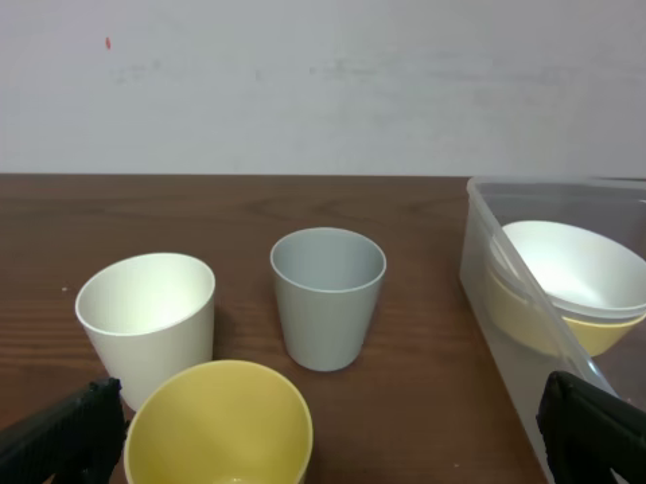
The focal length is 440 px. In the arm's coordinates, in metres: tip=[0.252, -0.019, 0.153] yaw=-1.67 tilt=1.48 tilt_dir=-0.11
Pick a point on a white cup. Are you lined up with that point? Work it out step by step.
White cup: pixel (327, 261)
Spot straight below the gripper: below the image
Error right in the image: about 0.011 m
Error up in the image: about 0.209 m
Image right, in the arm's axes = (cos(yaw), sin(yaw)) = (cos(-1.67), sin(-1.67)) = (-0.099, -0.995)
Image up, in the arm's axes = (-sin(yaw), cos(yaw)) = (0.995, -0.099)
Move = error right * image right + error up * image up = 0.011 * (-0.099, -0.995) + 0.209 * (0.995, -0.099) = (0.207, -0.032) m
New position = tip + move = (0.252, -0.019) + (0.207, -0.032) = (0.459, -0.051) m
Length of the move = sqrt(0.207^2 + (-0.032)^2) = 0.209 m
Lined up (within 0.02 m)? 0.209 >= 0.02, so no
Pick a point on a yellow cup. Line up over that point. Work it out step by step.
Yellow cup: pixel (220, 429)
Spot straight below the gripper: below the image
Error right in the image: about -0.044 m
Error up in the image: about 0.079 m
Image right, in the arm's axes = (cos(yaw), sin(yaw)) = (cos(-1.67), sin(-1.67)) = (-0.099, -0.995)
Image up, in the arm's axes = (-sin(yaw), cos(yaw)) = (0.995, -0.099)
Move = error right * image right + error up * image up = -0.044 * (-0.099, -0.995) + 0.079 * (0.995, -0.099) = (0.083, 0.036) m
New position = tip + move = (0.252, -0.019) + (0.083, 0.036) = (0.335, 0.017) m
Length of the move = sqrt(0.083^2 + 0.036^2) = 0.090 m
Lined up to begin with (within 0.02 m)? 0.090 >= 0.02, so no
